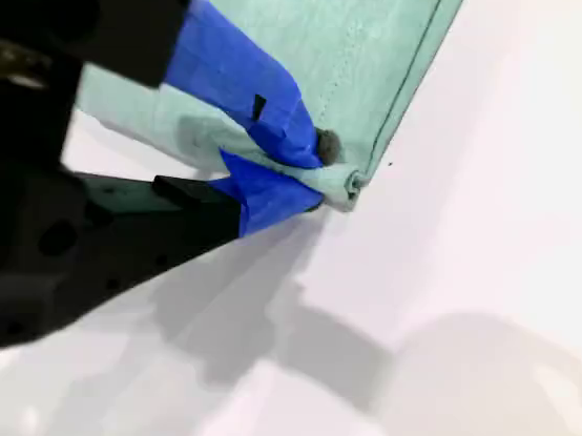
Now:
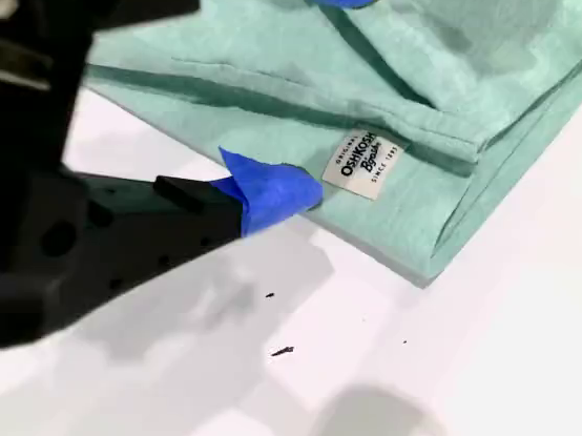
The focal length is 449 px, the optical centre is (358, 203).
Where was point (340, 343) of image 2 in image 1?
[328, 242]
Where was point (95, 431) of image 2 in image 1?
[78, 373]
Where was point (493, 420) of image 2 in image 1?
[539, 315]
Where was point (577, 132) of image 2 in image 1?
out of view
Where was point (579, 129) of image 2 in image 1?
out of view
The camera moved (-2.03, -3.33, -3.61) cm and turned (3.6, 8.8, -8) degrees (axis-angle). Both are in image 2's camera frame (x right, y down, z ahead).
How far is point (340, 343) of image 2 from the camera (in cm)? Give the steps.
In image 1: (328, 242)
Lens distortion: too large to triangulate
Depth by eye ≈ 14.2 cm
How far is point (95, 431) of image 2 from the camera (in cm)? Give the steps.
In image 1: (78, 373)
Lens distortion: too large to triangulate
Depth by eye ≈ 15.0 cm
